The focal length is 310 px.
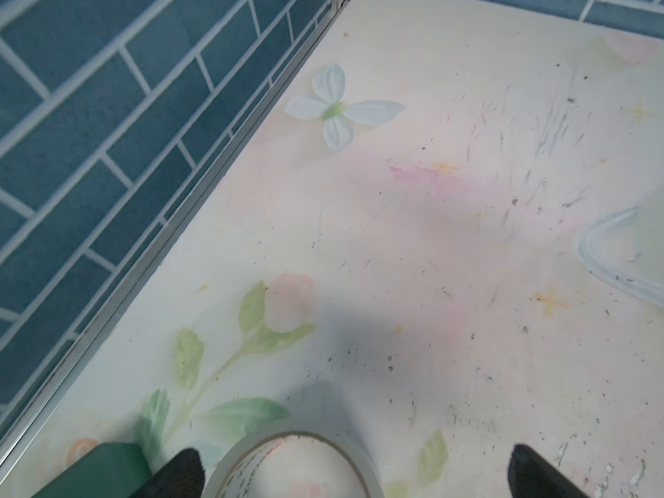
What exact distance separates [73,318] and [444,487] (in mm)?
330

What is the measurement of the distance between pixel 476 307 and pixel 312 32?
1.468 ft

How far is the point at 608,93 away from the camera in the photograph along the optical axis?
31.2cm

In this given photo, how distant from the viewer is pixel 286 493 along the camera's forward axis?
18.2 centimetres

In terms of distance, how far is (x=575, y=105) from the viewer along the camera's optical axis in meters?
0.31

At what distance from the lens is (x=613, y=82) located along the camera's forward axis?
0.32m

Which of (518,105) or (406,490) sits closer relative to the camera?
(406,490)

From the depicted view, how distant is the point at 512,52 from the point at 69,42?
40.0cm

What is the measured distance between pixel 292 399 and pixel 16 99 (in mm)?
249

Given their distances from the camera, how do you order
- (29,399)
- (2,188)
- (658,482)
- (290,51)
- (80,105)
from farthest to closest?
(290,51) > (29,399) > (80,105) > (2,188) > (658,482)

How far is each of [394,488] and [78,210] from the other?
0.31 m

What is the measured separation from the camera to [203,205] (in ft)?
0.98

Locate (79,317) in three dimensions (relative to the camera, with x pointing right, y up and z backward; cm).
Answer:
(-22.8, -6.0, -29.7)

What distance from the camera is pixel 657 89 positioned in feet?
1.01

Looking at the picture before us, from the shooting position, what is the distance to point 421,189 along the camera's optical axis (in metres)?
0.28

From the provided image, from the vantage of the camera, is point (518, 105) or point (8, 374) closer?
point (8, 374)

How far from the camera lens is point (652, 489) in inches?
6.39

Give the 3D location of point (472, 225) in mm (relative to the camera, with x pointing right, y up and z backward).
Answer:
(119, 17, -258)

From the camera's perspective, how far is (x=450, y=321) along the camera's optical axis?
22.2 cm

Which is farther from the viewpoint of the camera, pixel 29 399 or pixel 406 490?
pixel 29 399

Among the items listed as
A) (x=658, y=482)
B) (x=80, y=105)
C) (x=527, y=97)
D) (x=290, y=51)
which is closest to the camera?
(x=658, y=482)

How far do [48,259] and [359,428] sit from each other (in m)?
0.27

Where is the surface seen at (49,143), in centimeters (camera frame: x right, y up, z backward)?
(-19.5, 6.7, -24.0)
